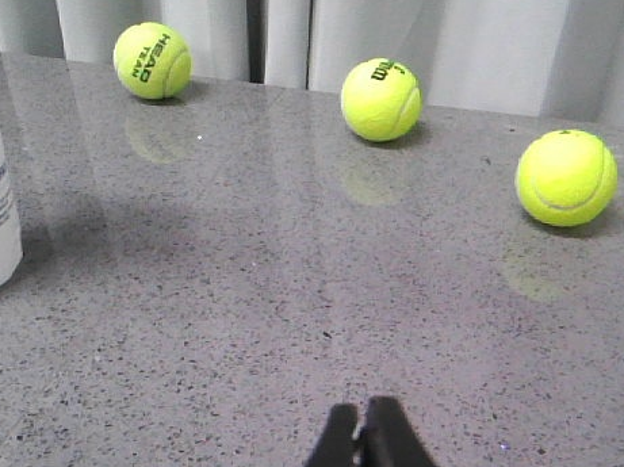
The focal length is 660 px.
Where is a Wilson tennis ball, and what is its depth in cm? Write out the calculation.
Location: (567, 169)
Edge pixels: (516, 178), (616, 178)
Apparent size = 616 - 516 = 100 px
Physical size ≈ 6.5 cm
Depth = focal length × physical size / apparent size = 660 × 6.5 / 100 = 42.9 cm
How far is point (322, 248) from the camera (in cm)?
43.8
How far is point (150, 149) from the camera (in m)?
0.539
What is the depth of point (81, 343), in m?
0.349
